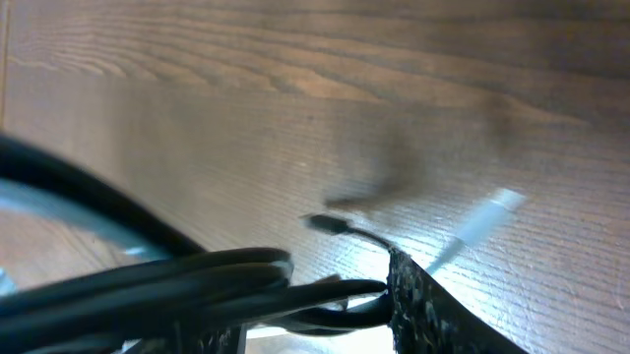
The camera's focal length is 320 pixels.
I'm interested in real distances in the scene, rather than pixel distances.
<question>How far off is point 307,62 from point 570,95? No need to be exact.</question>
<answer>Straight line: 0.16m.</answer>
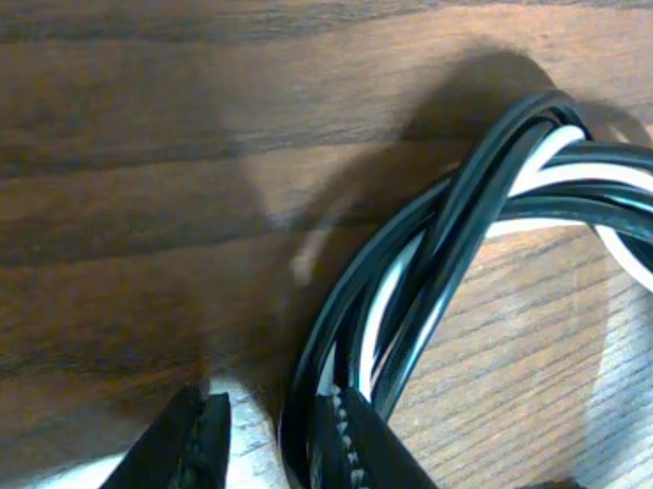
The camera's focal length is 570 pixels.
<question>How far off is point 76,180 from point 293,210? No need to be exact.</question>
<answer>Straight line: 0.04m.</answer>
